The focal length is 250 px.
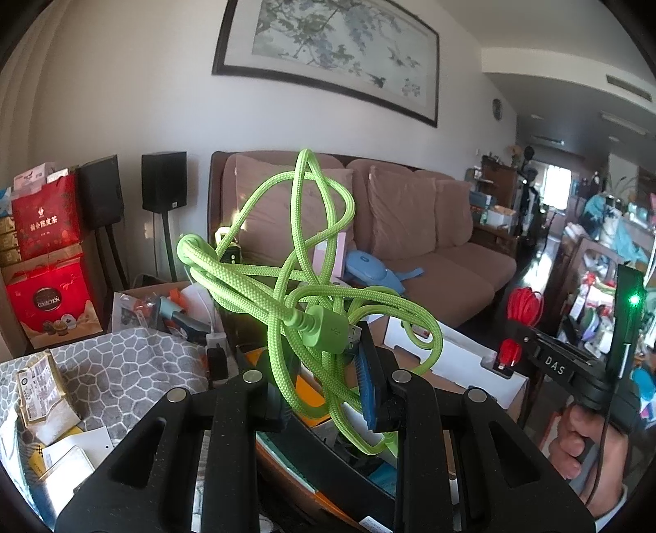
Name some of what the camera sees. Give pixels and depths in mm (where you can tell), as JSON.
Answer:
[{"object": "tangled green braided cable", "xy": [287, 287]}, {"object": "grey patterned cloth", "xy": [123, 361], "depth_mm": 291}]

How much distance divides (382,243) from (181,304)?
97.1 centimetres

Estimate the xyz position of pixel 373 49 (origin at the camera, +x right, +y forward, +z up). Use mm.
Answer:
(306, 1175, 1380)

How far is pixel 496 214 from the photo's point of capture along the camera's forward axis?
2009 millimetres

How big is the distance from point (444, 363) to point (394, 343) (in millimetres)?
95

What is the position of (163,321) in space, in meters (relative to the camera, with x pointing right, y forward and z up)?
(-0.484, 0.631, -0.172)

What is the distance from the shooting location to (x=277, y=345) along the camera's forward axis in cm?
7.7

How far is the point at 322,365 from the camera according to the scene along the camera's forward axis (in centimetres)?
9.2

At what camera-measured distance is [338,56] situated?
1092 mm

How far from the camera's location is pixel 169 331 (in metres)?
0.63

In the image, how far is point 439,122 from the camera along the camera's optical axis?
1746 mm

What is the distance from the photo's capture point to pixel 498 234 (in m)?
1.71

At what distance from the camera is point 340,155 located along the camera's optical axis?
4.290 ft

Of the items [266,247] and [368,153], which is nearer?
[266,247]

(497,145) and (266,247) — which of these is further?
(497,145)

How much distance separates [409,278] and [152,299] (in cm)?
101.7

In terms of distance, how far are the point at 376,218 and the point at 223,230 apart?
820mm

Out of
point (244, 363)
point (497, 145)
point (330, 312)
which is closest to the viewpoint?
point (330, 312)
